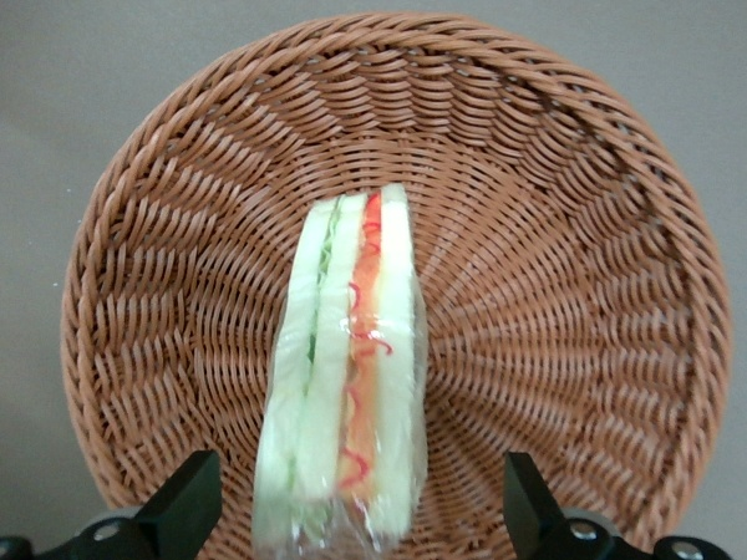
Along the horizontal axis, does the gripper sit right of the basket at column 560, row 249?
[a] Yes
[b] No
[b] No
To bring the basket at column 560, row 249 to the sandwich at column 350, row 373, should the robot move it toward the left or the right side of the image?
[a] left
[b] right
[a] left
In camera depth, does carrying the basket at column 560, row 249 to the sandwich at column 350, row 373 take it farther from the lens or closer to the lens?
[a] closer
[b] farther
[a] closer
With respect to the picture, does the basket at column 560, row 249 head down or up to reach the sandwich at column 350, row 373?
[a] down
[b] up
[a] down
